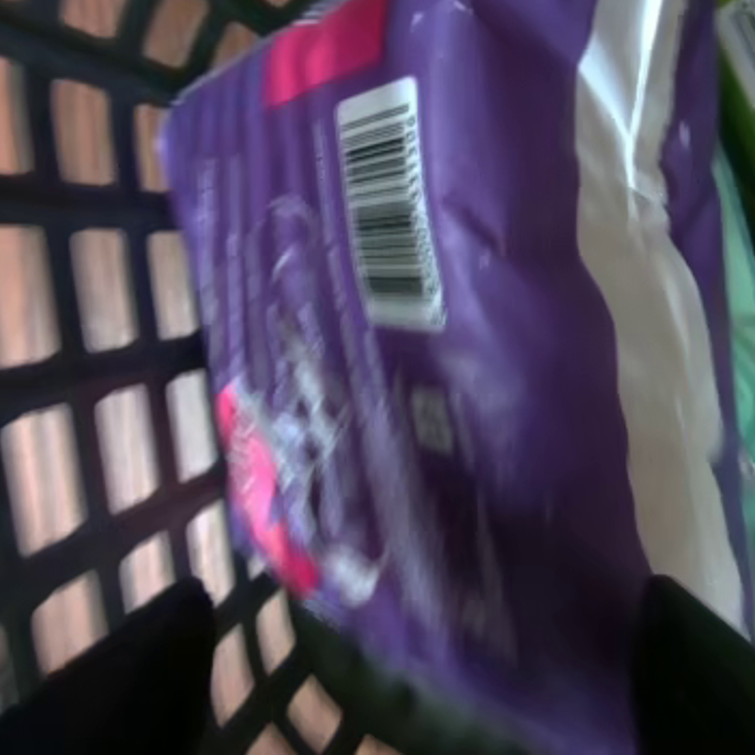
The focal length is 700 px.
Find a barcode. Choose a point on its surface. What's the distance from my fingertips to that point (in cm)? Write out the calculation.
Where the fingertips would meet: pixel (403, 617), depth ≈ 9.5 cm
Barcode: pixel (377, 117), depth ≈ 9.5 cm
Ahead = object depth − fingertip depth = 9.5 − 9.5 = 0.0 cm
Right of the fingertips ≈ -0.4 cm
Down from the fingertips ≈ -6.8 cm
Distance = √(ahead² + right² + down²) = √(0.0² + (-0.4)² + (-6.8)²) = 6.8 cm
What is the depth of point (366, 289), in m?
0.104
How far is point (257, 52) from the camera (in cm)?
12.2
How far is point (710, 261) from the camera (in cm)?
10.3
